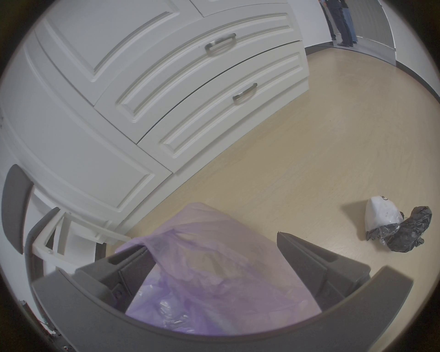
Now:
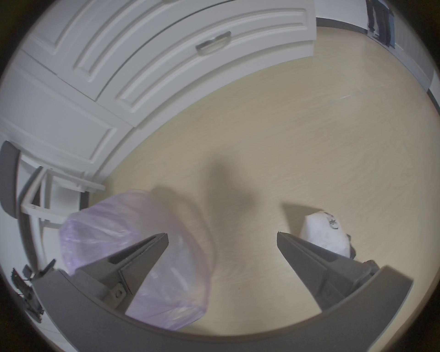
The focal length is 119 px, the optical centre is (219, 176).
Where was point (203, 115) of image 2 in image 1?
[243, 156]
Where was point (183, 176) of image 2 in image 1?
[242, 212]
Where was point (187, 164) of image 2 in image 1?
[243, 200]
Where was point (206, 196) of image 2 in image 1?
[275, 224]
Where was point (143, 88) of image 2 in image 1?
[187, 134]
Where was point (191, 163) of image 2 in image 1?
[248, 199]
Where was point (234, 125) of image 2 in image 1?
[277, 159]
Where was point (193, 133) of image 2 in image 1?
[240, 172]
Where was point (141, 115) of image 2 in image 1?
[181, 161]
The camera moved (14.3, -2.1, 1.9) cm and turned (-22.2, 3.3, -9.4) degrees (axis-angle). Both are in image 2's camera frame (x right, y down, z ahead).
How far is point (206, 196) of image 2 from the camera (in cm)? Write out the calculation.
Same point in image 1: (275, 224)
Lens distortion: too large to triangulate
Depth ≈ 28.7 cm
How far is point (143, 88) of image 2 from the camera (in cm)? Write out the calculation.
Same point in image 1: (187, 134)
Lens distortion: too large to triangulate
Depth ≈ 27.7 cm
